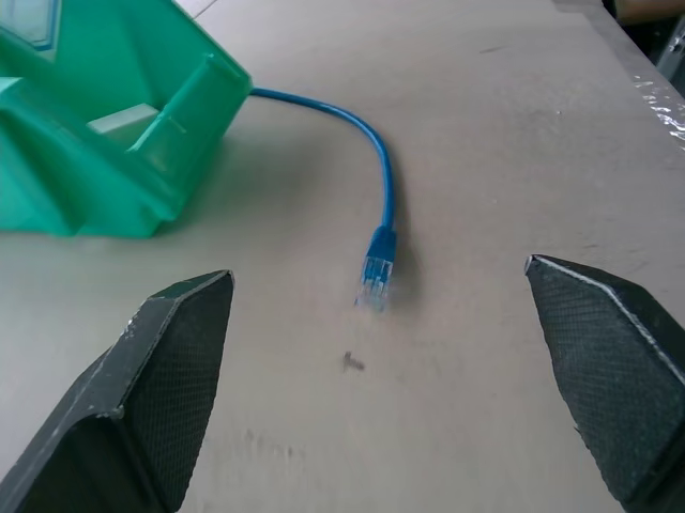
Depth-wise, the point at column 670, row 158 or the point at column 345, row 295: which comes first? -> point at column 345, row 295
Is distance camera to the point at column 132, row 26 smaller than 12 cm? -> No.
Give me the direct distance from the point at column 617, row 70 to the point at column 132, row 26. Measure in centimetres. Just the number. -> 31
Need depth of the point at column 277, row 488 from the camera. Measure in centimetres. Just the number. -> 12
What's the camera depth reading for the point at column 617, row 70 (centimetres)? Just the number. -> 29
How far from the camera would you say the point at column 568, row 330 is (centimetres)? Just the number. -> 8
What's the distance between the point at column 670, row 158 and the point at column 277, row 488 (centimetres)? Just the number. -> 24
